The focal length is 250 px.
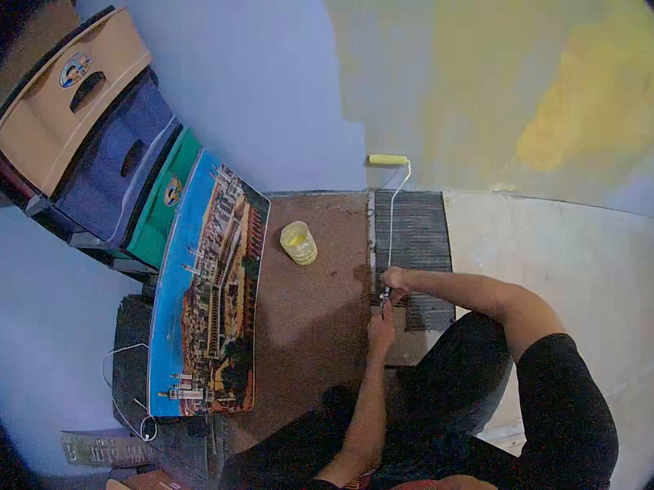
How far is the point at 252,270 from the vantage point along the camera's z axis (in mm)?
801

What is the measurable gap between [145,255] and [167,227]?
0.096m

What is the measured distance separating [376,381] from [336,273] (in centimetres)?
39.5

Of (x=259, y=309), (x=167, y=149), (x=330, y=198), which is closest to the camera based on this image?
(x=167, y=149)

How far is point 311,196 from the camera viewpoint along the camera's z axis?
93.0 centimetres

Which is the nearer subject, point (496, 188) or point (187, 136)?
point (187, 136)

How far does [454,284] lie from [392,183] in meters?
0.521

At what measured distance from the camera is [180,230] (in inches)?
22.33

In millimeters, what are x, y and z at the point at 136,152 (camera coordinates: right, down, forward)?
(-458, -217, 441)

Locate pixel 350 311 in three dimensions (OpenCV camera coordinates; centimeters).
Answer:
(7.2, 20.2, 74.9)

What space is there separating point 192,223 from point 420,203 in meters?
0.748

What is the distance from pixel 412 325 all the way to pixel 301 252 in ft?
1.313

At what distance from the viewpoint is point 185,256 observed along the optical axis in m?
0.570

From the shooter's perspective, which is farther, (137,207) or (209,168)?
(209,168)

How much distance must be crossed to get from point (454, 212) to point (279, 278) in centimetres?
65.5

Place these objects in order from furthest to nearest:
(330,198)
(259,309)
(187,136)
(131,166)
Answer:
(330,198) > (259,309) > (187,136) > (131,166)

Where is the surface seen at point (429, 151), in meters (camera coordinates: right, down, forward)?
(0.342, -0.319, 0.758)

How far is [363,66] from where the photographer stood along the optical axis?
595 millimetres

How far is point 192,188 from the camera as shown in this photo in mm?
613

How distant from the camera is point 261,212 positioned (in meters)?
0.904

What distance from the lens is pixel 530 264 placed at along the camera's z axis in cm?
72.0

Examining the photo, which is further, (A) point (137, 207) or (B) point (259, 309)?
(B) point (259, 309)

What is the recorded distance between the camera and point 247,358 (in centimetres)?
68.3
